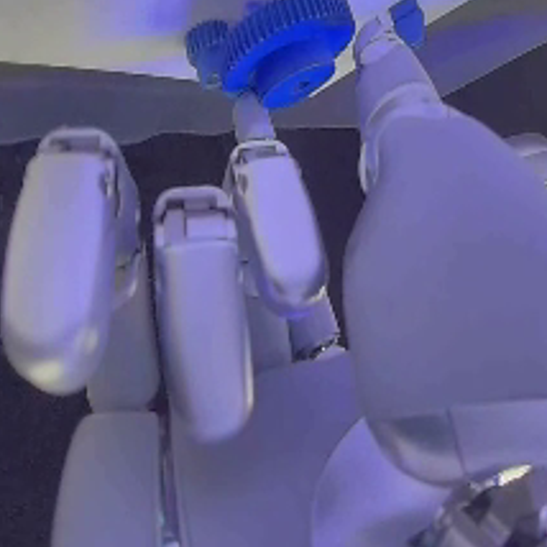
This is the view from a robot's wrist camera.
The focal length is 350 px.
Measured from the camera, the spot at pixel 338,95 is 32.5 cm away.
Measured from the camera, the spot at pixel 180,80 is 19.7 cm away.
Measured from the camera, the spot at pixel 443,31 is 24.0 cm away.
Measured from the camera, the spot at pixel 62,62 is 13.0 cm away.
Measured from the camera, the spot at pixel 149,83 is 18.7 cm away.
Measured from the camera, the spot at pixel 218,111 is 26.3 cm away.
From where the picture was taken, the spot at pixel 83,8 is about 10.5 cm away.
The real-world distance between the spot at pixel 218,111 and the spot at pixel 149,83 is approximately 8.3 cm.
